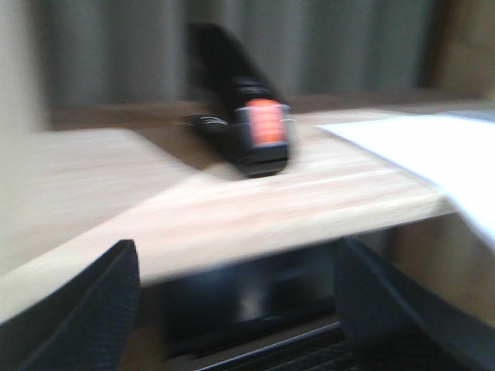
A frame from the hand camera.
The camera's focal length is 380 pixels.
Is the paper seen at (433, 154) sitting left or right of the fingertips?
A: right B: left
A
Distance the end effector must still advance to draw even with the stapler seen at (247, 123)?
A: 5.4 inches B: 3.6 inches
A
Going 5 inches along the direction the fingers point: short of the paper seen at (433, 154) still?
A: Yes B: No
A
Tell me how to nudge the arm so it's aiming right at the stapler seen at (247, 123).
0.4 inches to the right; 0.4 inches up
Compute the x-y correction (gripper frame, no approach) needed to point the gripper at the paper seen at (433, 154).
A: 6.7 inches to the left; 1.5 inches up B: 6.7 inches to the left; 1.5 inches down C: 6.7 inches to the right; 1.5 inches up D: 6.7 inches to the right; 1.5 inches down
D
